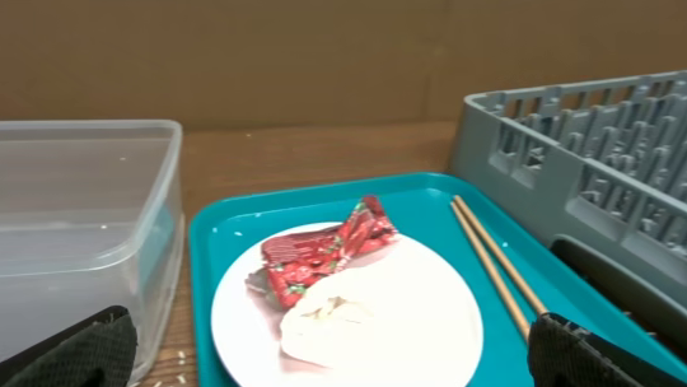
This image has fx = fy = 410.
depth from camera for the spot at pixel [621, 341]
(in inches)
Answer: about 12.1 inches
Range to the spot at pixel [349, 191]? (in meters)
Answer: about 0.450 meters
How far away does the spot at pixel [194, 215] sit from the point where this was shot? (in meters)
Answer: about 0.414 meters
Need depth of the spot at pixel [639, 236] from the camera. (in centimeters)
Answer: about 32.4 centimeters
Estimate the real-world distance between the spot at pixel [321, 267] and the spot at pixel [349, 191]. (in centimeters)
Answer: about 15.6 centimeters
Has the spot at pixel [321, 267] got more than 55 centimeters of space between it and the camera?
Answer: nope
